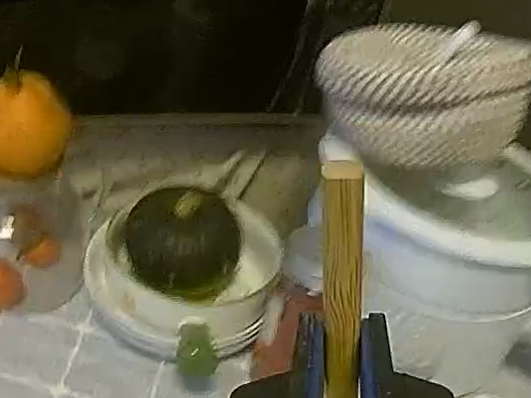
Operator: If this image were split down the middle into two tiles, which tile would hold the squash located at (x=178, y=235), left or right?
[A] left
[B] right
Robot: A
Operator: Placing a thin print of this photo face down on a lightbox and looking down through the paper, which side would the squash appear on: right or left?
[A] left
[B] right
Robot: B
